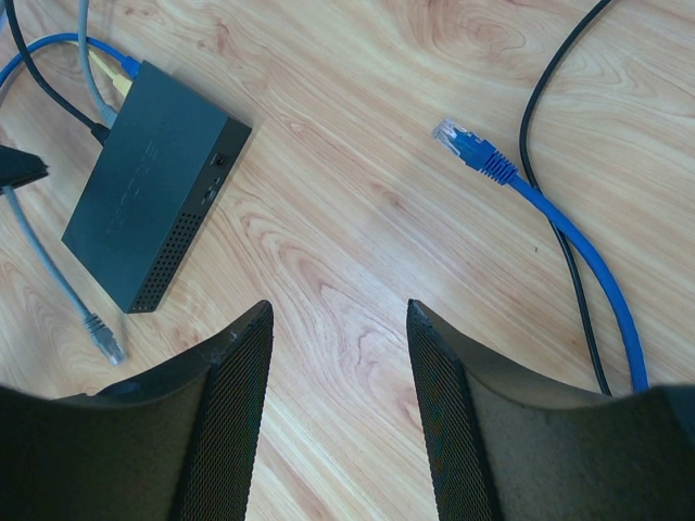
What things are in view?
A dark box with cables, a blue network cable, a grey network cable, a black cable and two gripper fingers.
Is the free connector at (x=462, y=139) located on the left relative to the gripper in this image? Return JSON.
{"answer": false}
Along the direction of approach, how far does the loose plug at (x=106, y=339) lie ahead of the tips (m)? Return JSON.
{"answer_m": 0.08}
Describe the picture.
A robot gripper is over a light wood-grain surface with a dark box that has cables plugged into it, and loose network cable ends lie nearby.
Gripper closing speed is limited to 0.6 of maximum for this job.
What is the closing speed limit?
The closing speed limit is 0.6 of maximum.
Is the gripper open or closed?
open
